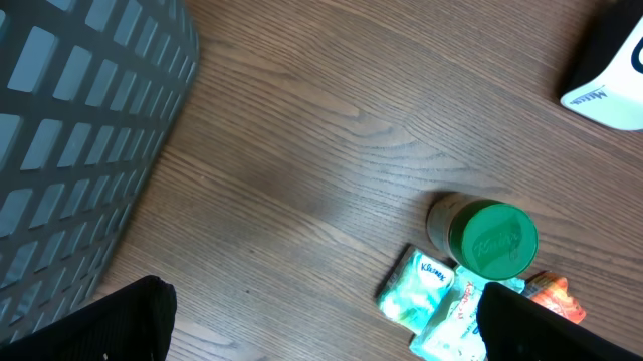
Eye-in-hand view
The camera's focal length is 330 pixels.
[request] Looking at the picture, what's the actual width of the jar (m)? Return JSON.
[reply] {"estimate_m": 0.060}
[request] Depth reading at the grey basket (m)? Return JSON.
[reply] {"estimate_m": 0.162}
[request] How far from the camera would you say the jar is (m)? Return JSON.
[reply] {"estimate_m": 0.266}
